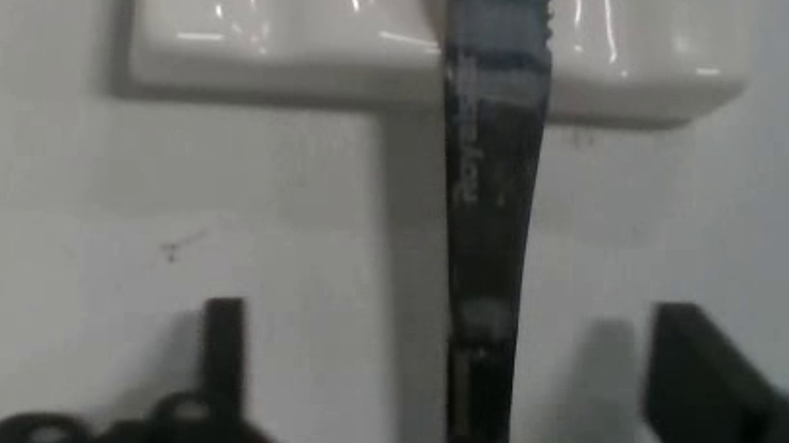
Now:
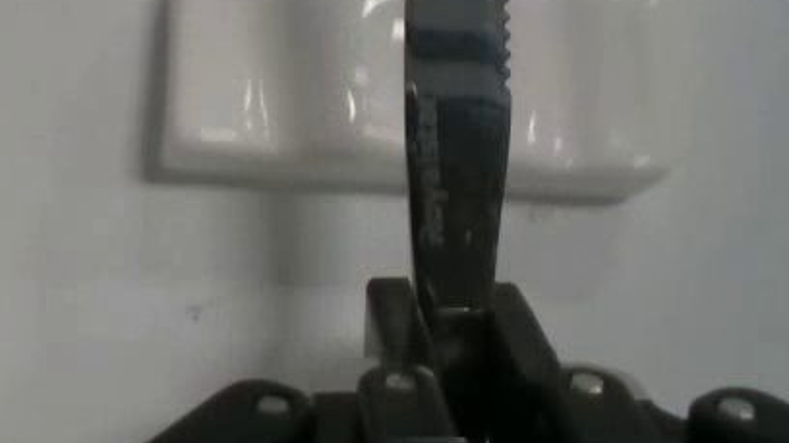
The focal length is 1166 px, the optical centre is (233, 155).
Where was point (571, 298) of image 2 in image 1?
[621, 238]
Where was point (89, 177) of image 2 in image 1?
[47, 90]
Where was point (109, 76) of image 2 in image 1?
out of view
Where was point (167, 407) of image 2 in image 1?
[138, 363]
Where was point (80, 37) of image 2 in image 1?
out of view
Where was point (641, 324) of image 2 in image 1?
[704, 268]
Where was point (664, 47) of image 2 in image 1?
out of view
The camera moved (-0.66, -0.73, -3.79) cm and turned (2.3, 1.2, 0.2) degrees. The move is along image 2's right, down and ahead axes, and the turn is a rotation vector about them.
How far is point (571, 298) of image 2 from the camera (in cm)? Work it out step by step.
In image 1: (621, 238)
Lens distortion: small
Without the rotation = (621, 238) rotated by (-2.3, -1.2, -0.2) degrees = (596, 283)
Disparity in x = 596 - 571 = 25 px
Pixels from centre = 596 - 233 = 363 px
Depth = (focal length * move right - pixels from centre * move ahead) / disparity = (1166 * (-0.66) - 363 * (-3.79)) / 25 = (-769.56 - (-1375.77)) / 25 = 606.21 / 25 = 24.2 cm
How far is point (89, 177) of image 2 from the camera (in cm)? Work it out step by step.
In image 1: (47, 90)
Lens distortion: small
Without the rotation = (47, 90) rotated by (-2.3, -1.2, -0.2) degrees = (22, 137)
Disparity in x = 22 - 89 = -67 px
Pixels from centre = 22 - 233 = -211 px
Depth = (focal length * move right - pixels from centre * move ahead) / disparity = (1166 * (-0.66) - (-211) * (-3.79)) / (-67) = (-769.56 - 799.69) / (-67) = -1569.25 / (-67) = 23.4 cm
